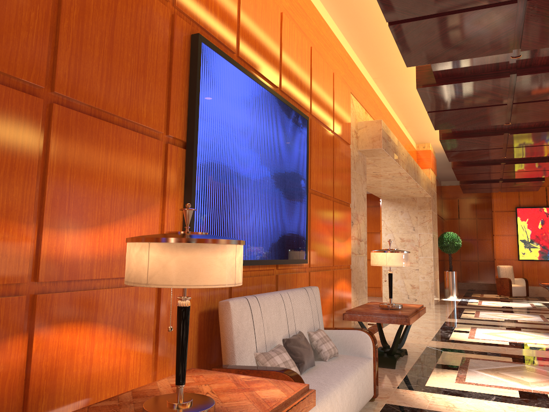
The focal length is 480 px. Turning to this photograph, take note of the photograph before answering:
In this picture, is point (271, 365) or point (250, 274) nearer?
point (271, 365)

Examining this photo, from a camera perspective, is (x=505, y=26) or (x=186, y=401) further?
(x=505, y=26)

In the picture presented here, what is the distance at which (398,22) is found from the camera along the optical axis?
14.0 ft

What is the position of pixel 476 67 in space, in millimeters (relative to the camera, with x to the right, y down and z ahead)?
(2329, -1370, 5467)

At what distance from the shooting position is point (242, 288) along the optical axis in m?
3.48

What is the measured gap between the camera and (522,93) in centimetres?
602

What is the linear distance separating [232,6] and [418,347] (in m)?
5.07

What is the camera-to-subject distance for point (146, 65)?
2.60m

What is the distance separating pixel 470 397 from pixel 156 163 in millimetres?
3451

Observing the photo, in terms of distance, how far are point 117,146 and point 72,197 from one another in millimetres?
380

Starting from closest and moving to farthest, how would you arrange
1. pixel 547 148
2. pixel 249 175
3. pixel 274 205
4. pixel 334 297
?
pixel 249 175 → pixel 274 205 → pixel 334 297 → pixel 547 148

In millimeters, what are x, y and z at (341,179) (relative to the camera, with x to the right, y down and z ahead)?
(834, -94, 5937)

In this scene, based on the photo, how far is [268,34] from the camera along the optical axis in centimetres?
410

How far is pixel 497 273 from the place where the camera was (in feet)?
49.5

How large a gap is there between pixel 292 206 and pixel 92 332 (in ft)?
7.86

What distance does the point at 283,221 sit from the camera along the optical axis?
13.5 feet

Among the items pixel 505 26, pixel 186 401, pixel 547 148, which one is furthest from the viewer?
pixel 547 148

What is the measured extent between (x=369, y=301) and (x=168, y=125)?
10952 millimetres

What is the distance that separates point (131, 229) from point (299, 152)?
2.37m

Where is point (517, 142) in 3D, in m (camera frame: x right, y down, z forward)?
(4.41, -0.80, 8.61)

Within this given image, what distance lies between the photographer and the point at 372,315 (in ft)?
16.8

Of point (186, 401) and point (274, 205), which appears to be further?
point (274, 205)

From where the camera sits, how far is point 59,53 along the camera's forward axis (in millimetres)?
2062
